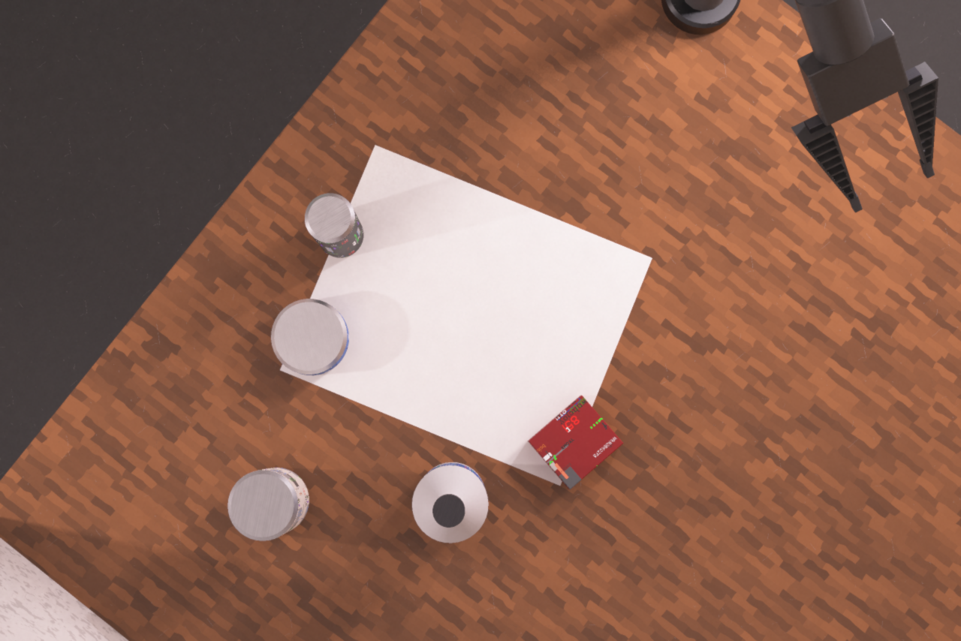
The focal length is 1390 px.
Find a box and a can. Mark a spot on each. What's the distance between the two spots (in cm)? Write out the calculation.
Box: pixel (575, 442), depth ~ 155.0 cm
Can: pixel (310, 337), depth ~ 154.8 cm
Difference across the image ~ 31.8 cm
Depth difference = 155.0 - 154.8 = 0.2 cm
Distance = sqrt(difference across the image**2 + depth difference**2) = sqrt(31.8**2 + 0.2**2) = 31.8 cm
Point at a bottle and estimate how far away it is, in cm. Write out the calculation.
Location: (450, 503)
Edge pixels: (423, 531), (478, 475)
Apparent size = sqrt((478 - 423)**2 + (531 - 475)**2) = 78 px
Real size ~ 7.8 cm
Distance from the camera = focal length * real size / apparent size = 1390 * 7.8 / 78 = 139.0 cm
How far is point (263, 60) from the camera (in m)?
2.433
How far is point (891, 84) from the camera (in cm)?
118.8
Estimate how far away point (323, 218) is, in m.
1.459
